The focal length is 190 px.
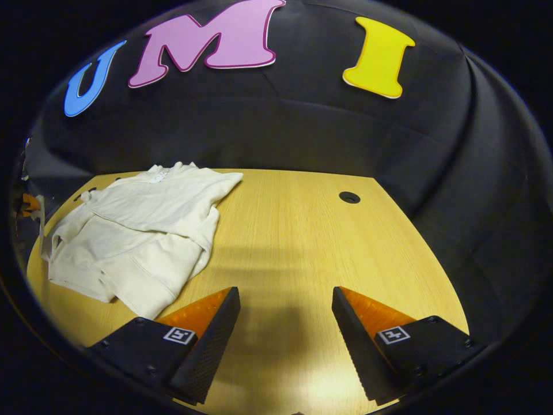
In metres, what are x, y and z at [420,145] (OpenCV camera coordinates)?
(0.442, -0.223, 0.411)

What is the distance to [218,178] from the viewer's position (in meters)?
0.436

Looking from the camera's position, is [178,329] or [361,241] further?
[361,241]

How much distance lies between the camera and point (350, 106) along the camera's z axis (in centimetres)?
35.8

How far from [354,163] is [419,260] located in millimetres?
366

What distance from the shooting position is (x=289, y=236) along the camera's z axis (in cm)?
31.6

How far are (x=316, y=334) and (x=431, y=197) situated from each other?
23.51 inches

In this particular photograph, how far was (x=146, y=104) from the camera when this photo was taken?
315mm

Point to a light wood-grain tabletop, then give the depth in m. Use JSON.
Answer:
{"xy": [303, 242], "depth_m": 0.305}

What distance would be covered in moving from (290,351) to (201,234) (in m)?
0.232

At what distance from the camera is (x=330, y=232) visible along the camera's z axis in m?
0.327

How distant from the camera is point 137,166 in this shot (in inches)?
20.18

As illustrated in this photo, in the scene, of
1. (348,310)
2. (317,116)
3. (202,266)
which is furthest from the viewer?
(317,116)

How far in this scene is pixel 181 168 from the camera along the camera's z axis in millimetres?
506

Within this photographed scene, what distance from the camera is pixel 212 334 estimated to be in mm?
72

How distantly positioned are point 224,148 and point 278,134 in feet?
0.521

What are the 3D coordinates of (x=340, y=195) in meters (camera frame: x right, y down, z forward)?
(0.159, -0.036, 0.441)

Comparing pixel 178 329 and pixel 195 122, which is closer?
pixel 178 329

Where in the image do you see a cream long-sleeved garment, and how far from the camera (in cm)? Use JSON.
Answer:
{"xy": [142, 230], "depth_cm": 29.0}
